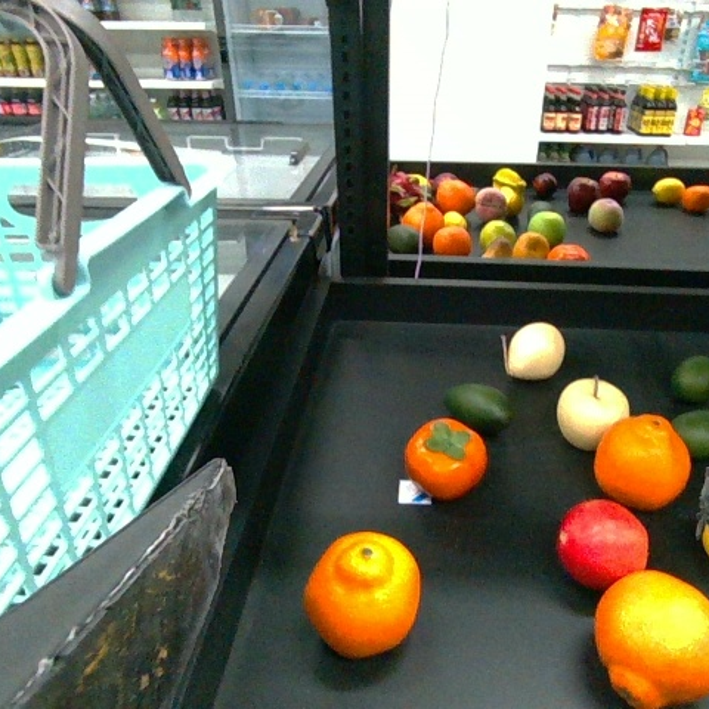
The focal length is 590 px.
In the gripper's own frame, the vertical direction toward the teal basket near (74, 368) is down.
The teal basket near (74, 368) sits 23 centimeters from the gripper's fingertips.
